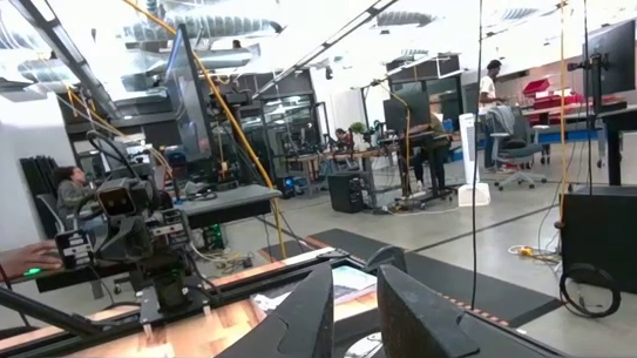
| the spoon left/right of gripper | Right. |
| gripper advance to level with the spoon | 31.6 cm. |
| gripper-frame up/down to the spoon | Down: 29.5 cm. |
